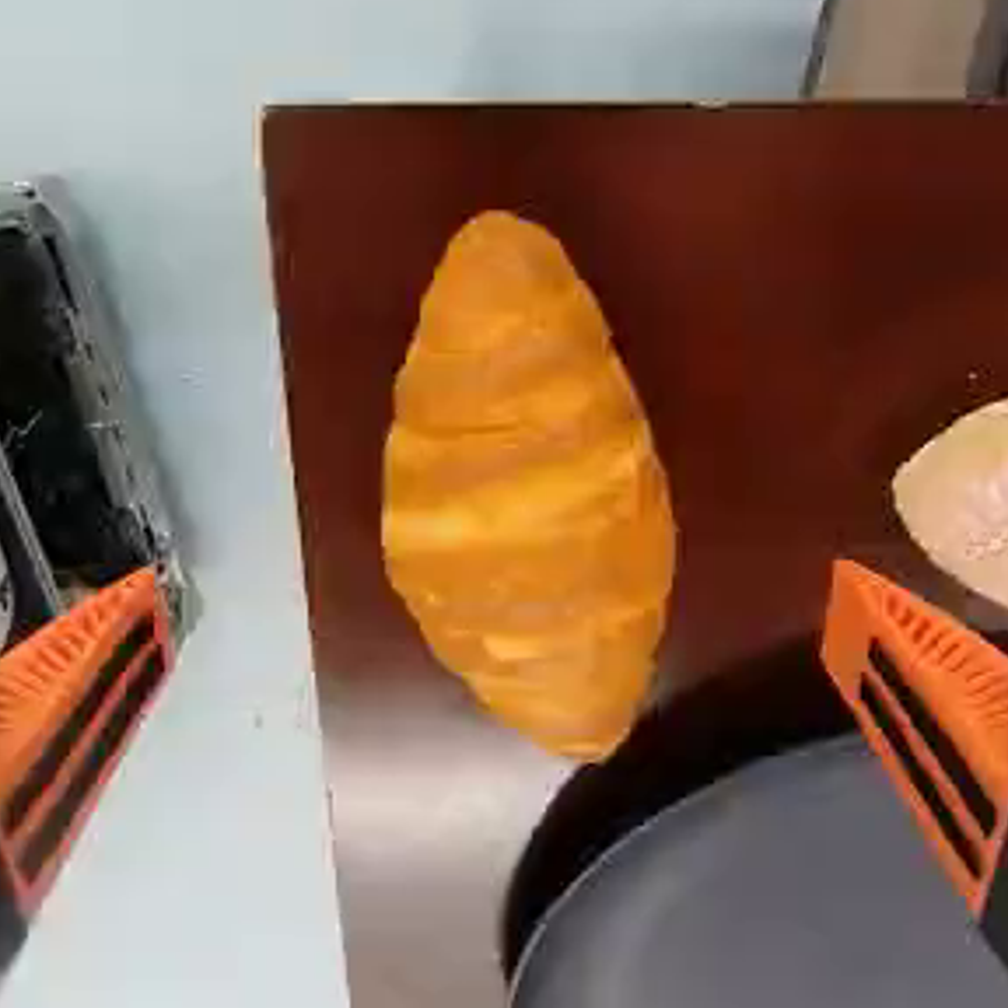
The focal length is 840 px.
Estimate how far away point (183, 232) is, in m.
0.94
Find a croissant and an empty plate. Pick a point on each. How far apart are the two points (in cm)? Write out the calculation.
Croissant: pixel (533, 477), depth ≈ 17.2 cm
Empty plate: pixel (796, 988), depth ≈ 28.5 cm
Offset across the image ≈ 20.7 cm
Depth offset = 28.5 - 17.2 = 11.3 cm
Distance = √(offset across the image² + depth offset²) = √(20.7² + 11.3²) = 23.6 cm
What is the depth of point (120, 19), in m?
0.87
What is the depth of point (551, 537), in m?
0.17
